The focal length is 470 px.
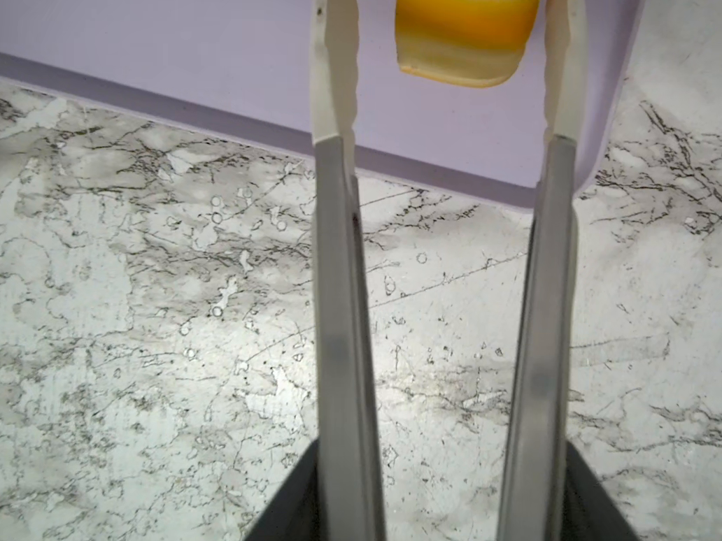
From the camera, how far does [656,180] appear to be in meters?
0.222

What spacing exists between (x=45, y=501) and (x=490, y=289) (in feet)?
0.893

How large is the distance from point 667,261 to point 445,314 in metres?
0.125

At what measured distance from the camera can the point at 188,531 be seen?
31.3 cm

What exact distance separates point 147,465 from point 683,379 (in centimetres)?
30.5

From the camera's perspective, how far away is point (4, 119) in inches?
10.28

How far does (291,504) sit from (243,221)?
0.195 meters

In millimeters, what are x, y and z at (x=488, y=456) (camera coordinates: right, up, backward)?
(75, -99, -277)

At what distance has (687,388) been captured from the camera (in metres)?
0.251

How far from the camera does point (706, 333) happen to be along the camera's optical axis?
241 millimetres

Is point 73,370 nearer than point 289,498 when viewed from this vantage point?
No

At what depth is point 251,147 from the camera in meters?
0.247

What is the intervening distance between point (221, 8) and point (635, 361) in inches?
10.98

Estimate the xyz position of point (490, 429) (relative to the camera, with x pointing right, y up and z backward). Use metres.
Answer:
(0.075, -0.084, -0.273)

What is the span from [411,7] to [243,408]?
0.223m

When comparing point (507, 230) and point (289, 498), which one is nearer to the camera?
point (289, 498)

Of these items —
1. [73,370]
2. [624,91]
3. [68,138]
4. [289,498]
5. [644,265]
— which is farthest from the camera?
[73,370]

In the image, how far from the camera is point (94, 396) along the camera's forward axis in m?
0.297

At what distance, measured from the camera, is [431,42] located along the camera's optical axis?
0.462 feet

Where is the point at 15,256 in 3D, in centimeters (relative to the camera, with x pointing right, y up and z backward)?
(-17.3, 1.0, -28.0)

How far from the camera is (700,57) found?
0.664ft

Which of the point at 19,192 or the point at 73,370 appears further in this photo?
the point at 73,370

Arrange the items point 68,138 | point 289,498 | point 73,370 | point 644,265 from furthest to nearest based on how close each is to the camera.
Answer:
point 73,370
point 68,138
point 644,265
point 289,498
